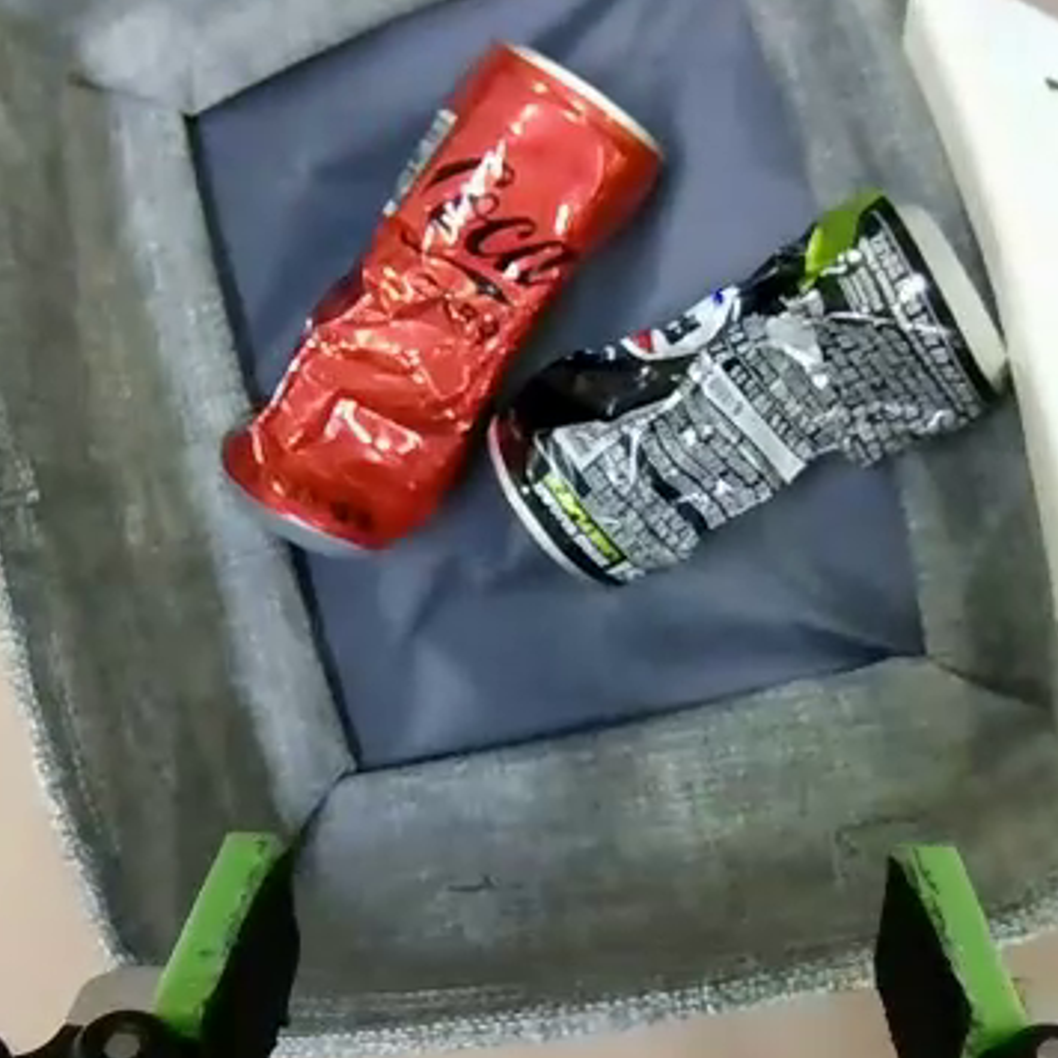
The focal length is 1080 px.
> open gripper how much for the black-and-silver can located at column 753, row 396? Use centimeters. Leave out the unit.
4.4
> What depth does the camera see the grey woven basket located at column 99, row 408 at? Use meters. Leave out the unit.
0.269
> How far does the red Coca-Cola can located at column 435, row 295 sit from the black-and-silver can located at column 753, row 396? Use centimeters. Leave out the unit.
7.5
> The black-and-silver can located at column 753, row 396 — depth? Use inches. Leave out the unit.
8.8
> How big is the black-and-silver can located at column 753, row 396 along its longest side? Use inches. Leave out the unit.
4.2
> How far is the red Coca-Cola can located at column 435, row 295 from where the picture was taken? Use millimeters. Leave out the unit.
237
